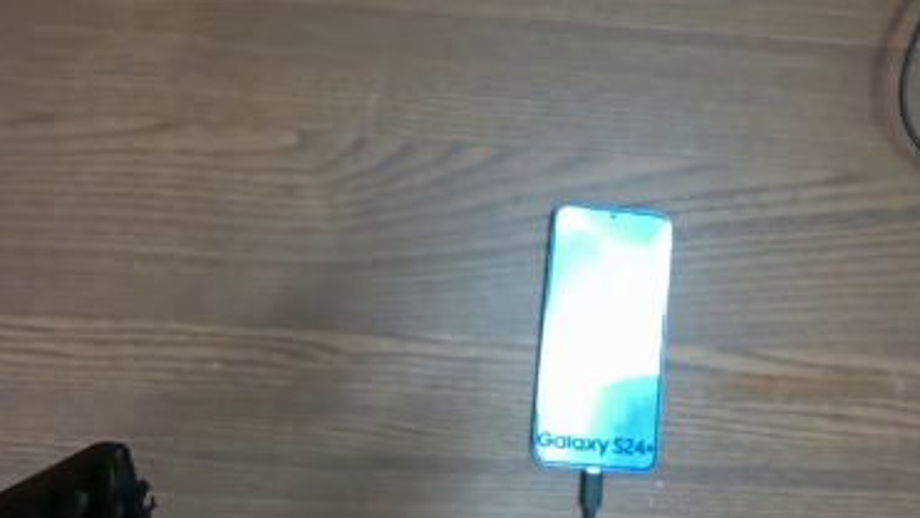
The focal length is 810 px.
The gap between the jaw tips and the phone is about 40.5 cm.
